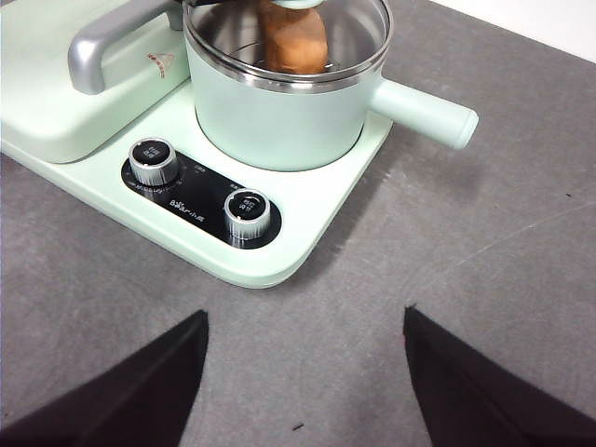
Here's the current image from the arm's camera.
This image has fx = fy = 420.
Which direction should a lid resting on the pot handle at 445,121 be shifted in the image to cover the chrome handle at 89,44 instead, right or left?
left
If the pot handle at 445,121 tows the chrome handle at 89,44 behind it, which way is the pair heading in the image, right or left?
right
